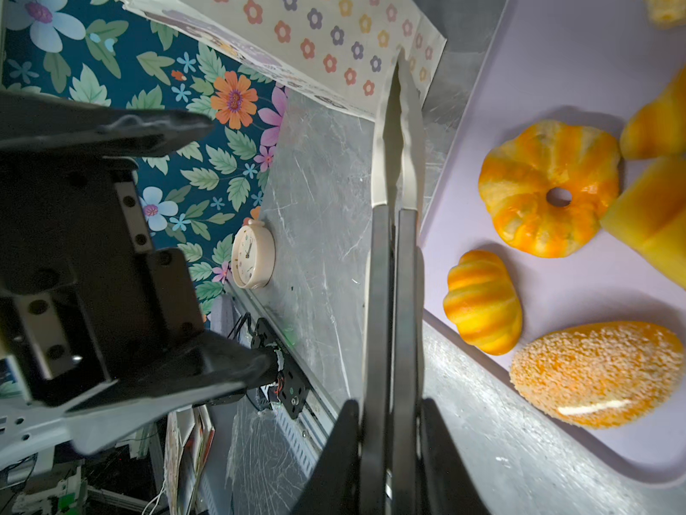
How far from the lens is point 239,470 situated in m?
0.669

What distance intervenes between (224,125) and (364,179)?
400 mm

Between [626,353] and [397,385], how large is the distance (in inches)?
7.08

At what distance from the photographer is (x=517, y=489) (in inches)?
9.88

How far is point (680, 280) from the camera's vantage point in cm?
13.3

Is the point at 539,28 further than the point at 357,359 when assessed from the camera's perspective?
No

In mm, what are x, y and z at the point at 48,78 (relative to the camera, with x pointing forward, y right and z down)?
(519, -447, -260)

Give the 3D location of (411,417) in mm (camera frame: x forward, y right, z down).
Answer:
(86, 21, 45)

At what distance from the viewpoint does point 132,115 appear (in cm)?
11.2

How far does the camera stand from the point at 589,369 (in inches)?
6.79

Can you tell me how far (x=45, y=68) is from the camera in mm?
513

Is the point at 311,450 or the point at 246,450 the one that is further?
the point at 246,450

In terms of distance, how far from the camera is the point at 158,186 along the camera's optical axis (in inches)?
25.64

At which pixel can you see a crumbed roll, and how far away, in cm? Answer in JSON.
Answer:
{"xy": [598, 372], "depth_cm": 16.9}

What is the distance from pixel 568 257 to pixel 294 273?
1.449 ft

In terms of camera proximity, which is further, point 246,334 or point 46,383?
point 246,334

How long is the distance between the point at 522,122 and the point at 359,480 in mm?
306

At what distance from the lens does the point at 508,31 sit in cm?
27.2
